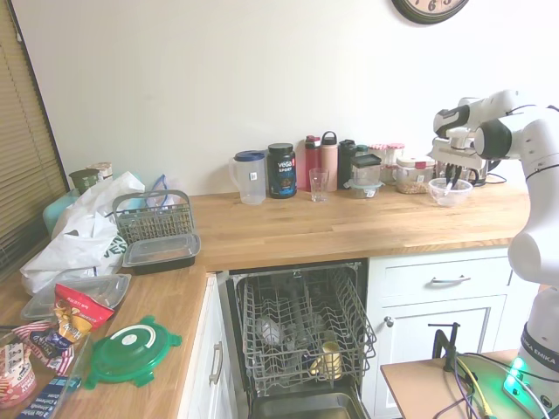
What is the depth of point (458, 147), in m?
1.316
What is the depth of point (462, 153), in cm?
132.7
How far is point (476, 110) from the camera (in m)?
1.008
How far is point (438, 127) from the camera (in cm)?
120.3
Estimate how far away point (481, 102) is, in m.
1.001
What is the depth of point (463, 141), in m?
1.286
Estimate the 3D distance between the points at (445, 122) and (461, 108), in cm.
10.4
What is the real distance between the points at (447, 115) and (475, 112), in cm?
13.7
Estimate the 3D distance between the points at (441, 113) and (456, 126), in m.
0.123
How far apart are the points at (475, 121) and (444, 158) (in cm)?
37.4
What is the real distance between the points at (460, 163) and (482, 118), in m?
0.384
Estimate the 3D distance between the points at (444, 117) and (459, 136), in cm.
9.8
